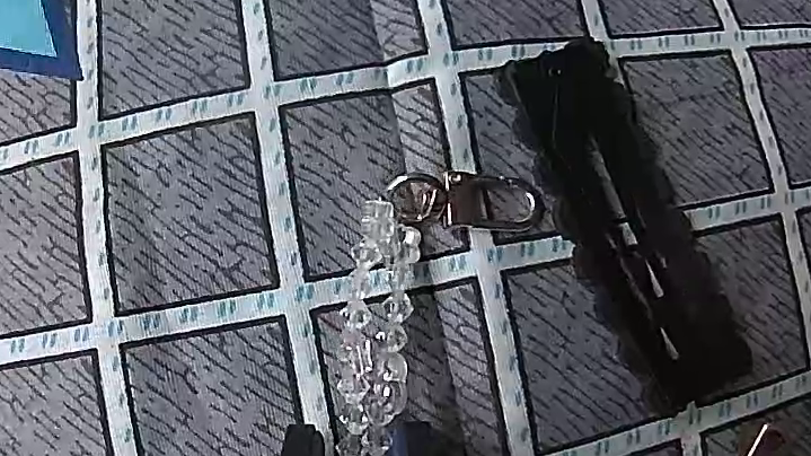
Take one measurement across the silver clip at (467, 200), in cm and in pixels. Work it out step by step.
True size ≈ 3.3 cm
Edge pixels: (386, 196), (543, 204)
Size in the image = √((543 - 386)² + (204 - 196)²) = 157 px
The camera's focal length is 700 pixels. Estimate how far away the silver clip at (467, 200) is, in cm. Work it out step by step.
Depth = focal length × true size / size in the image = 700 × 3.3 / 157 = 14.7 cm
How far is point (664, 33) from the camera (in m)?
0.15
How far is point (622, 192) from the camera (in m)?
0.14
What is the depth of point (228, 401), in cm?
13.4
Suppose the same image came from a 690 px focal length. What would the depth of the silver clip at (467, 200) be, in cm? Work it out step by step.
Depth = focal length × true size / size in the image = 690 × 3.3 / 157 = 14.5 cm
